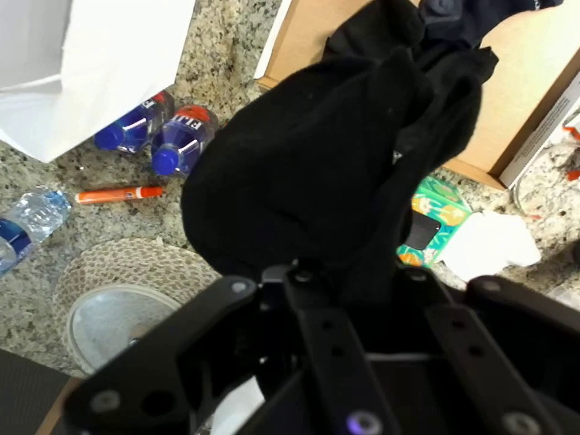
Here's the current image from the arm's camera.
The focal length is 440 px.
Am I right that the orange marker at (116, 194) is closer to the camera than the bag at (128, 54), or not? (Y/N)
N
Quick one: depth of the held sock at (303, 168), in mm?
approx. 143mm
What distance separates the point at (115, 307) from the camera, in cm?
approx. 70cm
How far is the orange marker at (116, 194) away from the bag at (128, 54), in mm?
approx. 225mm
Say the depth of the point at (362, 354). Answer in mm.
approx. 89mm
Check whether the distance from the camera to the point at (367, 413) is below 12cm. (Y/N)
Y
